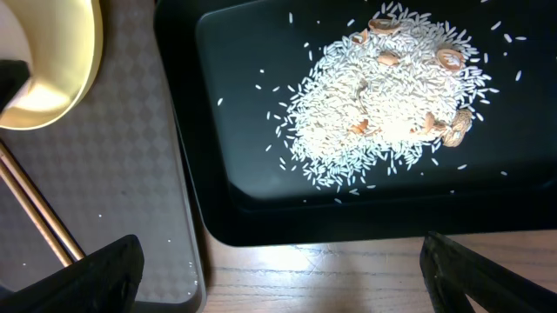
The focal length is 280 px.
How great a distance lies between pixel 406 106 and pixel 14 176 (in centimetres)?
37.3

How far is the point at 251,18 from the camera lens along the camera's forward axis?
8.19 inches

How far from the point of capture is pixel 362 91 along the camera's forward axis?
199 mm

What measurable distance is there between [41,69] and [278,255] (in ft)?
0.884

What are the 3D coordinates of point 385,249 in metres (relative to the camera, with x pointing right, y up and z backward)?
(0.095, -0.082, -0.243)

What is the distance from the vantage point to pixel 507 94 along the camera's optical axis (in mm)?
192

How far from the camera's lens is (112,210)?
0.914 ft

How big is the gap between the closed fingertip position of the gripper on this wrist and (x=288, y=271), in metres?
0.188

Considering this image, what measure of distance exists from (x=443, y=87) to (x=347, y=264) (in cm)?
16.5

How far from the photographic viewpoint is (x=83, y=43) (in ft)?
0.753

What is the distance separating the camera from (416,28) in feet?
0.620

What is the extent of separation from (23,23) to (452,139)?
1.168 feet

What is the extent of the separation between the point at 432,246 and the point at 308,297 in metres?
0.216

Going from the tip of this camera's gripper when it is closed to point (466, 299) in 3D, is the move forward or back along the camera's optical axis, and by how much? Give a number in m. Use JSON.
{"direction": "back", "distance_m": 0.024}

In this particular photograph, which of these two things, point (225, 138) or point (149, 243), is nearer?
point (225, 138)

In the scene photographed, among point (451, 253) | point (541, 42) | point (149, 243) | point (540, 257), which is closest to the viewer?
point (451, 253)

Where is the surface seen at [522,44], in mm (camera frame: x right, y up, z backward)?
(161, 72, -183)

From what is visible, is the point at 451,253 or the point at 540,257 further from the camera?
the point at 540,257

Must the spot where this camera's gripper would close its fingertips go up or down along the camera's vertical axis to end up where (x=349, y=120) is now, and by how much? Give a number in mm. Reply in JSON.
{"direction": "up", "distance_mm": 60}

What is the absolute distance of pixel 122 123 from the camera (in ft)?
0.822

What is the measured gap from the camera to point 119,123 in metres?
0.251

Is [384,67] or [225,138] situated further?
[225,138]

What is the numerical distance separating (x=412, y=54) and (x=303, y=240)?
0.152 m

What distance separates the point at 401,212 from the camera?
8.55 inches

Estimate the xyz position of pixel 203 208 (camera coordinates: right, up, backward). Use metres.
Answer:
(-0.055, -0.040, -0.215)

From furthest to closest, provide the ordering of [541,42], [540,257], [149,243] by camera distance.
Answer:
[149,243]
[540,257]
[541,42]

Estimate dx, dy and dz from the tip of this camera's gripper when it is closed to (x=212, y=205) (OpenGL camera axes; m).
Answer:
(-0.050, -0.005, -0.131)
